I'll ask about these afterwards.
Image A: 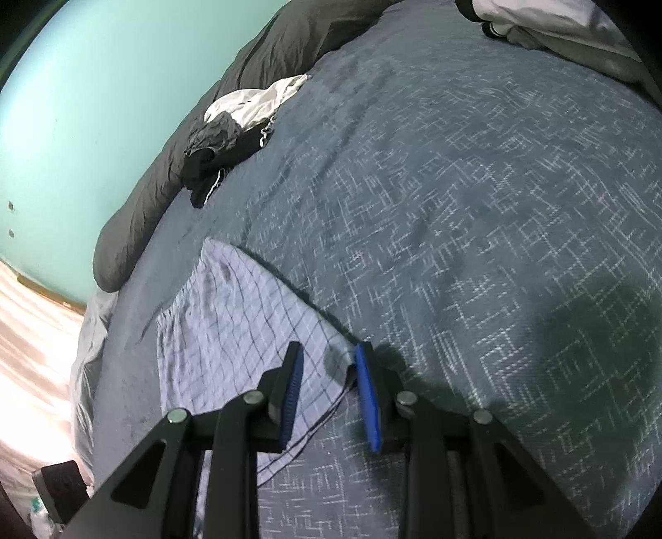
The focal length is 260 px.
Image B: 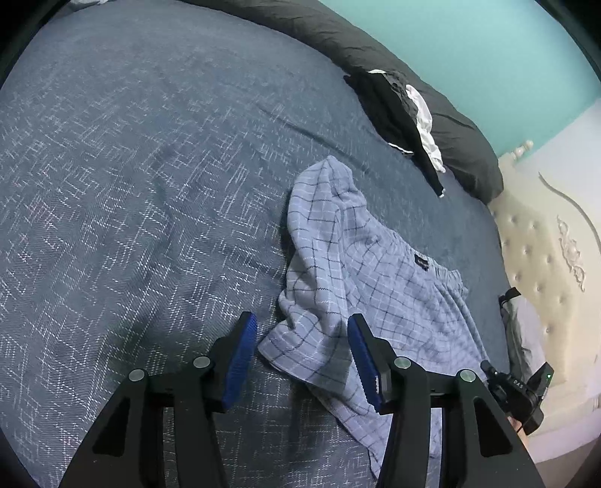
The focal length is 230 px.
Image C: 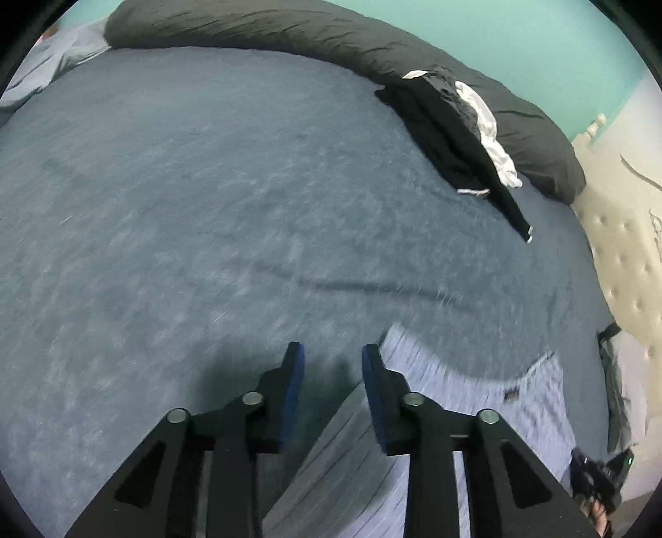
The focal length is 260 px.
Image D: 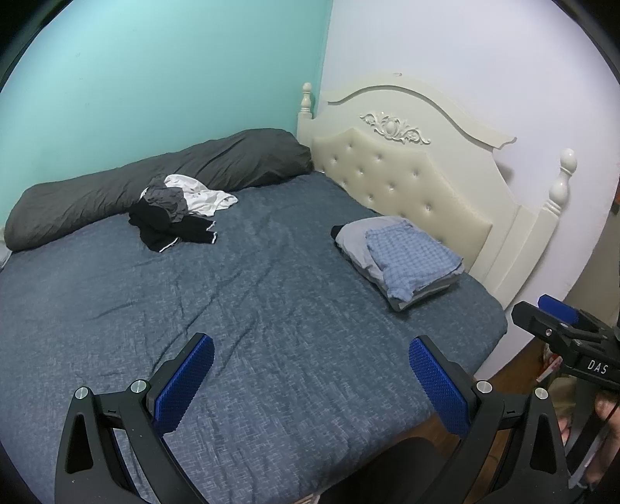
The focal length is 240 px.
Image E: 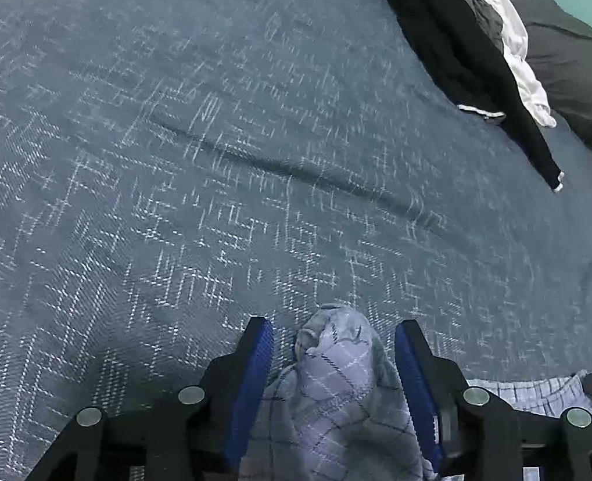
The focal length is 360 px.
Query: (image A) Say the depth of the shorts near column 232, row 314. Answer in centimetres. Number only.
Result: 22.0
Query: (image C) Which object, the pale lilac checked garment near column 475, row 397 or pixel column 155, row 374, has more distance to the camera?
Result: pale lilac checked garment near column 475, row 397
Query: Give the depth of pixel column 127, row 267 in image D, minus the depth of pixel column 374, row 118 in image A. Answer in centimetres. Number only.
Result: 39.2
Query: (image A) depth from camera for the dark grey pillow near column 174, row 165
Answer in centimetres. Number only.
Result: 71.5
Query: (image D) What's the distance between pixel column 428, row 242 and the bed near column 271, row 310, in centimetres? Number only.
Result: 48.4
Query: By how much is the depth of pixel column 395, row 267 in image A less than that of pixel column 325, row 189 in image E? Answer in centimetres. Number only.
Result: 5.5
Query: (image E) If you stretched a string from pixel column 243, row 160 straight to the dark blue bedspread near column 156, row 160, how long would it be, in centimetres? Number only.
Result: 4.6
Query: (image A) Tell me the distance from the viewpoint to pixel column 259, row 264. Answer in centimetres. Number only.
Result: 22.6
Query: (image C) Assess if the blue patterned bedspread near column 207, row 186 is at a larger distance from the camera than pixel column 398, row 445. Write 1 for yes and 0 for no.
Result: 1
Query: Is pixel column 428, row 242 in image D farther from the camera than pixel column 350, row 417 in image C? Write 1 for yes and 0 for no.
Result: 1
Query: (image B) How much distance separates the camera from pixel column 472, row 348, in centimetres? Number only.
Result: 28.3
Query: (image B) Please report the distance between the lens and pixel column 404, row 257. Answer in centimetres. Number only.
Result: 24.6
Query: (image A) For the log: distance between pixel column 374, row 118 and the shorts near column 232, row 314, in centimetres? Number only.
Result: 24.5
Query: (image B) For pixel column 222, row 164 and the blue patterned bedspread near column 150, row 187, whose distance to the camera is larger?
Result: pixel column 222, row 164
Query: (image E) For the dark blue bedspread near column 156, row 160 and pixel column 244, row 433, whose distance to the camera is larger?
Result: dark blue bedspread near column 156, row 160
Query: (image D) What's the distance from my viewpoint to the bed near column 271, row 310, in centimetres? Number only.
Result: 59.7
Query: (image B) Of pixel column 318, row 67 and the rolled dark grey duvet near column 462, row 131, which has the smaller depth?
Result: pixel column 318, row 67
